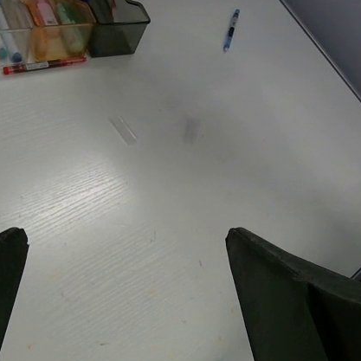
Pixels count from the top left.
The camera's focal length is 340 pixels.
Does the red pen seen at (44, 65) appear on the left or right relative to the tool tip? Left.
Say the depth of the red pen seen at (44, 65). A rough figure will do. 46 centimeters.
